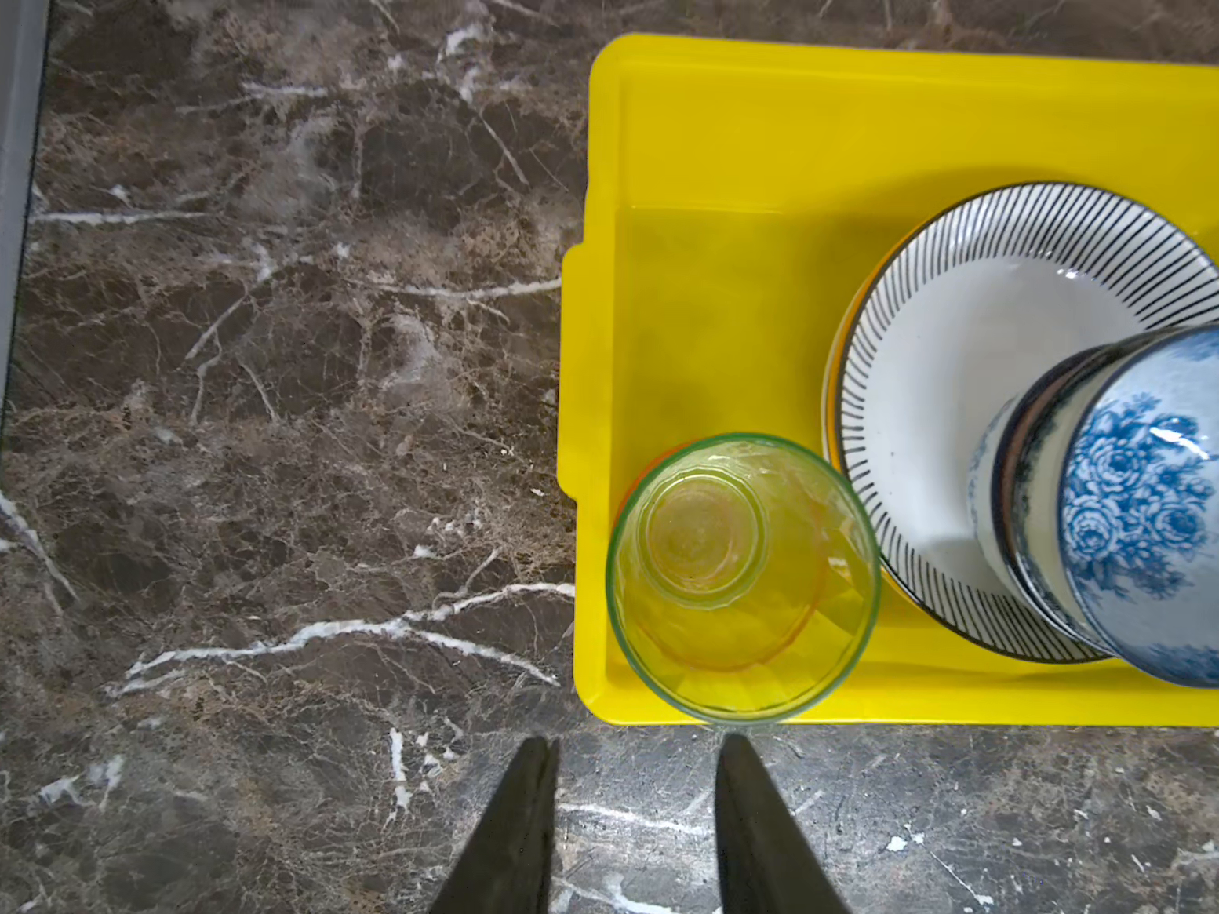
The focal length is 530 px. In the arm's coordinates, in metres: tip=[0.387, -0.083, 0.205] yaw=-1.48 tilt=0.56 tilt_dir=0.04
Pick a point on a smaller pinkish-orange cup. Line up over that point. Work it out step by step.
Smaller pinkish-orange cup: at (700, 530)
Spot straight below the gripper: (620, 646)
Offset right in the image ≈ 0.040 m
Offset up in the image ≈ 0.039 m
Image right, in the arm's axes = (cos(yaw), sin(yaw)) = (cos(-1.48), sin(-1.48)) = (0.091, -0.996)
Image up, in the arm's axes = (-sin(yaw), cos(yaw)) = (0.996, 0.091)
Move = offset right × image right + offset up × image up = 0.040 × (0.091, -0.996) + 0.039 × (0.996, 0.091) = (0.042, -0.036) m
Goal = tip + move = (0.387, -0.083) + (0.042, -0.036) = (0.429, -0.119) m
Length of the move = √(0.042² + (-0.036)²) = 0.055 m
Lined up before moving (within 0.02 m)? 0.055 ≥ 0.02, so no
